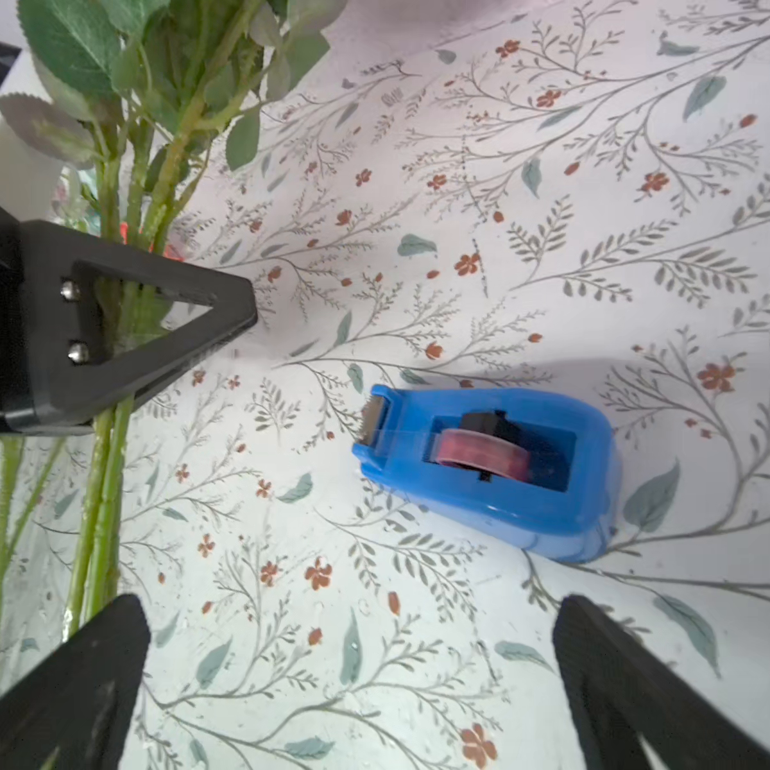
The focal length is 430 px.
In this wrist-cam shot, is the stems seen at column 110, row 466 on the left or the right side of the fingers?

left

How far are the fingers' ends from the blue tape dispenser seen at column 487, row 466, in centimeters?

9.5 centimeters

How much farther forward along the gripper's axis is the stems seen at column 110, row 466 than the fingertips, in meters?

0.062 meters

